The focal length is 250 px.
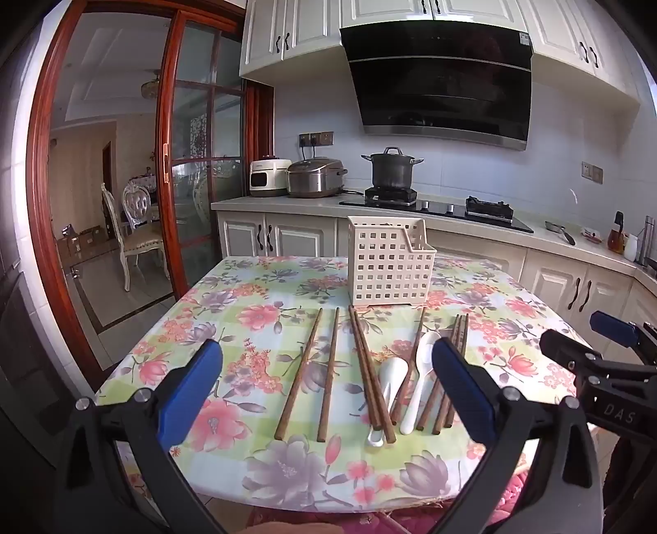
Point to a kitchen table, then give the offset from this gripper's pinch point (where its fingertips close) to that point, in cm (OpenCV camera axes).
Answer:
(246, 296), offset (-16.0, 1.7, 35.6)

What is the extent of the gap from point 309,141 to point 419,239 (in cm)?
137.5

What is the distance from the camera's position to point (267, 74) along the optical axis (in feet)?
4.076

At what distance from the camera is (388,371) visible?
0.279m

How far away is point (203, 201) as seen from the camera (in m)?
1.452

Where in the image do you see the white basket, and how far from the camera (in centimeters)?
(388, 265), 41.5 centimeters

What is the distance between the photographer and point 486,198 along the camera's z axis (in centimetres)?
116.2

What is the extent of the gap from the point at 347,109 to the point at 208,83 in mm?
928

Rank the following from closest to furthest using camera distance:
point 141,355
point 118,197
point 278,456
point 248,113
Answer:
1. point 278,456
2. point 141,355
3. point 248,113
4. point 118,197

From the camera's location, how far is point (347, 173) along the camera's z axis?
150.4 centimetres

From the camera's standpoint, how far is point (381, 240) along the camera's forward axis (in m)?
0.397

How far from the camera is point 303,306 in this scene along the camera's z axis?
17.84 inches

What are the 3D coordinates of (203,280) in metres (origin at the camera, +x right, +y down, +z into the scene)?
(-0.295, 0.025, 0.551)

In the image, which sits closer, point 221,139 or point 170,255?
point 170,255

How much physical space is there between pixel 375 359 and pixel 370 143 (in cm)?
138.1

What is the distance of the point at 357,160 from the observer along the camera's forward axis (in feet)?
4.750

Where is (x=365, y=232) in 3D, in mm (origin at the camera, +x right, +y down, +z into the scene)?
(59, -60, 392)

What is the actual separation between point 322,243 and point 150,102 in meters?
4.937

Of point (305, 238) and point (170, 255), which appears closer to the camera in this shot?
point (305, 238)
